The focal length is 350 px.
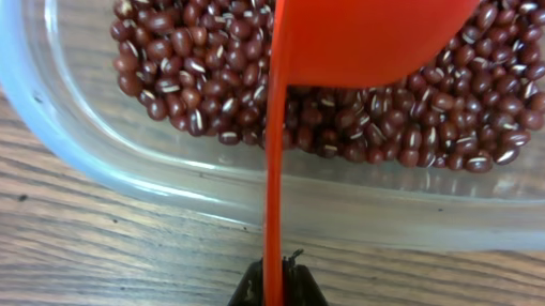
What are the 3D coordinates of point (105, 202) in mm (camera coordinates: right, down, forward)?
(-69, 21, 146)

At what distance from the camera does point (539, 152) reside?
0.470ft

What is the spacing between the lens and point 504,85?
0.368 feet

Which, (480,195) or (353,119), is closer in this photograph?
(353,119)

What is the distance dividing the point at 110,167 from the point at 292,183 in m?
0.07

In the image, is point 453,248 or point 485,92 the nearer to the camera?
point 485,92

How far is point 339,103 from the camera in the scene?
4.32 inches

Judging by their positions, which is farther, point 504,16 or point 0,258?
point 0,258

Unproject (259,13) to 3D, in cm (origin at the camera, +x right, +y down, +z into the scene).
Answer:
(-0.4, -4.4, 11.0)

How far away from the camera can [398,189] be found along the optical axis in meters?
0.14

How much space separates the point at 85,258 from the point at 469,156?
0.15 meters

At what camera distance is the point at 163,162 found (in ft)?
0.47

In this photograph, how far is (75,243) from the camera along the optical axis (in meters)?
0.15

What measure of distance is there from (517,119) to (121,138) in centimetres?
14.5

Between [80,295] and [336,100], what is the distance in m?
0.13

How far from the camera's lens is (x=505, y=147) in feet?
0.36

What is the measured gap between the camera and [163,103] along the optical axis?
0.11 m

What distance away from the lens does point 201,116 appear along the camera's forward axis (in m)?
0.11

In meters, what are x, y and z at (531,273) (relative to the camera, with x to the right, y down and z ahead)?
(0.115, 0.054, 0.148)

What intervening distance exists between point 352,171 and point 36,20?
0.457 ft

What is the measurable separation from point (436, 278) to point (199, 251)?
0.339 feet
